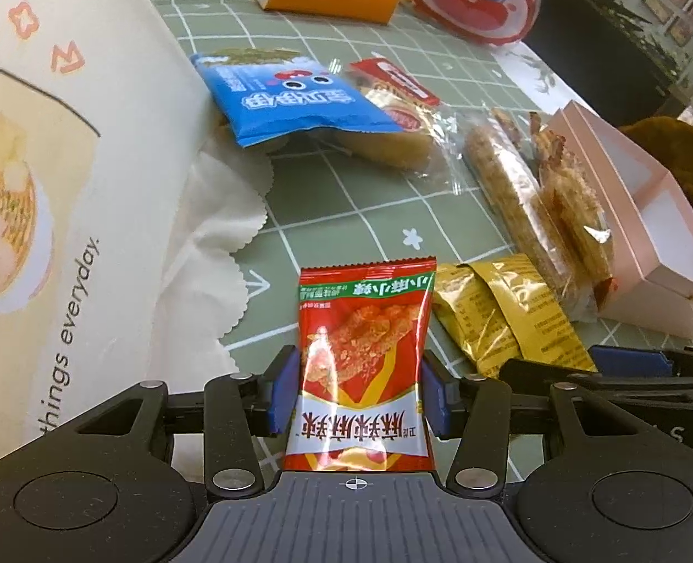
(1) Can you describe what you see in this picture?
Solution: A black gripper with blue finger pads is around a red snack packet on a green grid-patterned tablecloth, with other packaged snacks, a pink box and a large white bag or box nearby.
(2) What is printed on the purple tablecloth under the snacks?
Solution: The tablecloth is green, with white grid lines and small designs.
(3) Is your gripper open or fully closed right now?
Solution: Partly open, around a packet
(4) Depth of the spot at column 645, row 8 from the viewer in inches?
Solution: ~55.3 inches
